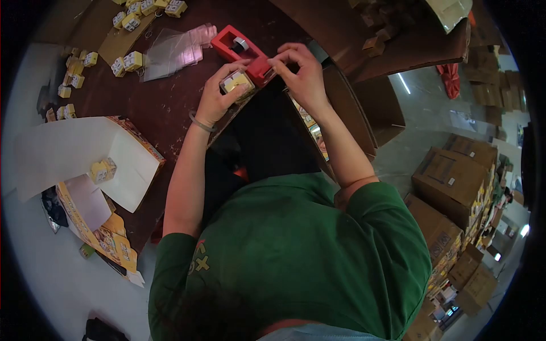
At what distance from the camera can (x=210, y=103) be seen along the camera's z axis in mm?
288

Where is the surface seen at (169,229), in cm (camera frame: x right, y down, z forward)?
(-19.7, 12.6, 29.1)

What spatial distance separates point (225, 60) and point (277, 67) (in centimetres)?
16.5

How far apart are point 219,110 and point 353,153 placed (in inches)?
10.58

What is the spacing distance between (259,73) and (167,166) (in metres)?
0.326

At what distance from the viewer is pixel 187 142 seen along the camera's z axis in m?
0.312

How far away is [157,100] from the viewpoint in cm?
35.5

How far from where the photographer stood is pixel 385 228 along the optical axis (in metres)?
0.181

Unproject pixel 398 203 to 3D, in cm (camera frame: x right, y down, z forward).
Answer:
(21.8, 6.2, 23.1)

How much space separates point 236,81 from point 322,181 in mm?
340

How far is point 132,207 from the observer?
15.04 inches

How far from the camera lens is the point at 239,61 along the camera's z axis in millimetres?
285

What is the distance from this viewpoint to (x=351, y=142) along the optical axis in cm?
31.5

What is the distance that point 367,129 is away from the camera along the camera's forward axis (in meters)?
0.601

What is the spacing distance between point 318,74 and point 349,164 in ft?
0.602

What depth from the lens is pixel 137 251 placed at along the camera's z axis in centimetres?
47.5

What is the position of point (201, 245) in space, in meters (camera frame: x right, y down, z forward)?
(-0.102, 0.119, 0.231)
